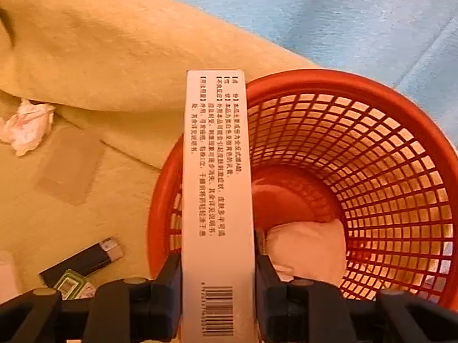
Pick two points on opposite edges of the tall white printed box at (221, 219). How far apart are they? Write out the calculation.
Actual span ≈ 2.5 cm
Edges: (181, 221), (252, 219)
Apparent span = sqrt((252 - 181)^2 + (221 - 219)^2) = 71 px
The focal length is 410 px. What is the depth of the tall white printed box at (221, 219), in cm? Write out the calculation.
Depth = focal length * actual span / apparent span = 410 * 2.5 / 71 = 14.4 cm
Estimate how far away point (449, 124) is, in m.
0.535
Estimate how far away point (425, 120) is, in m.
0.257
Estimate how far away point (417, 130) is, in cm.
26.2
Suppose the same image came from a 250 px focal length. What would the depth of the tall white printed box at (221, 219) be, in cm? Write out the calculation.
Depth = focal length * actual span / apparent span = 250 * 2.5 / 71 = 8.8 cm
